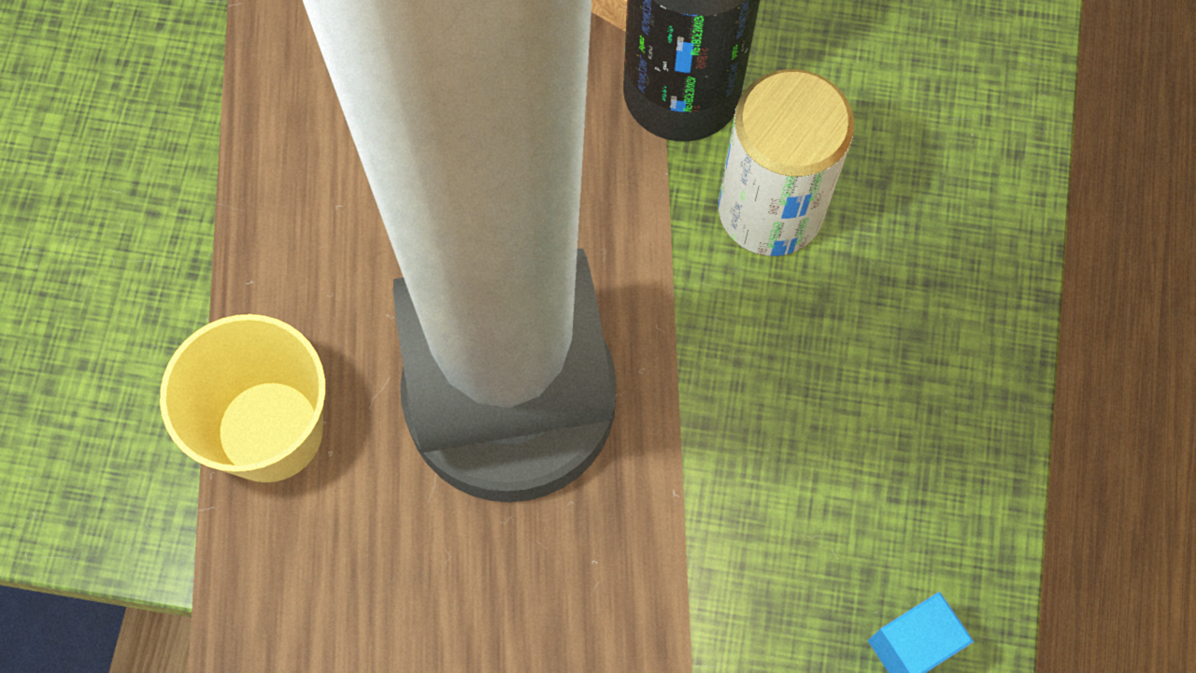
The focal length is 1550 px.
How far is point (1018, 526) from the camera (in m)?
0.901
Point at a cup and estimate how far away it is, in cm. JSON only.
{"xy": [246, 398], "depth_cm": 91.8}
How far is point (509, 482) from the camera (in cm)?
87.0
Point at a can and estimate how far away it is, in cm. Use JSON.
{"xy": [784, 161], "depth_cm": 84.4}
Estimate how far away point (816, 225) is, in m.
0.932
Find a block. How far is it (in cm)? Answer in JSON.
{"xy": [920, 637], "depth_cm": 83.5}
